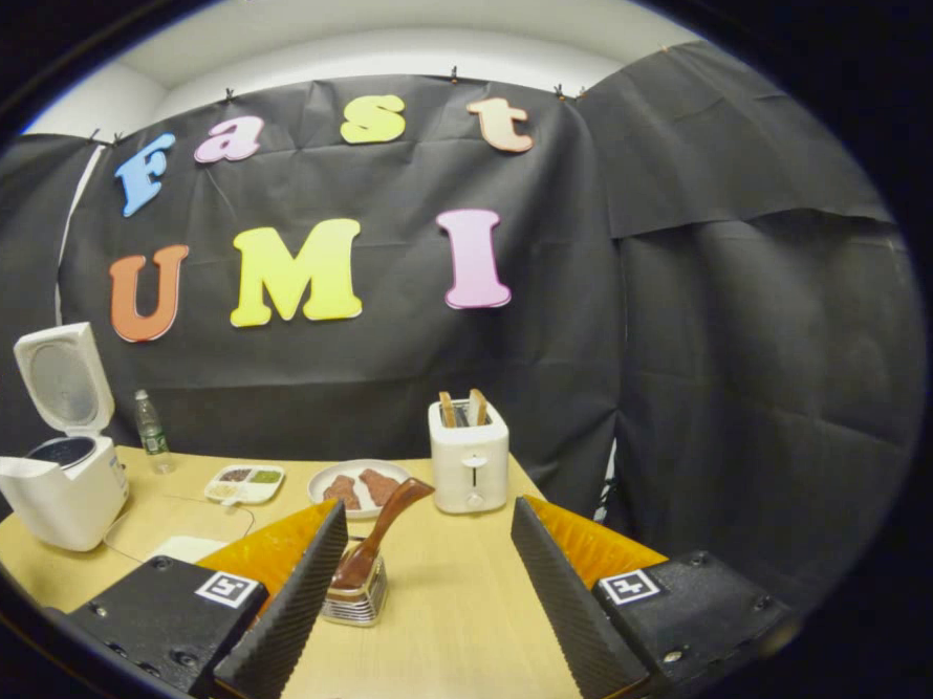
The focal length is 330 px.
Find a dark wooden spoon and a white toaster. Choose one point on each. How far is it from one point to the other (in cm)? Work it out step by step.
Dark wooden spoon: at (354, 567), depth ~ 30.4 cm
White toaster: at (467, 449), depth ~ 50.5 cm
Difference across the image ~ 17.9 cm
Depth difference = 50.5 - 30.4 = 20.1 cm
Total distance = sqrt(difference across the image**2 + depth difference**2) = sqrt(17.9**2 + 20.1**2) = 26.9 cm
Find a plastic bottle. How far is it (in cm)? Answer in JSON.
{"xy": [150, 426], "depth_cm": 57.7}
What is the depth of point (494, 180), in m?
0.817
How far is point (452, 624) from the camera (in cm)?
28.3
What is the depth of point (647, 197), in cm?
65.7
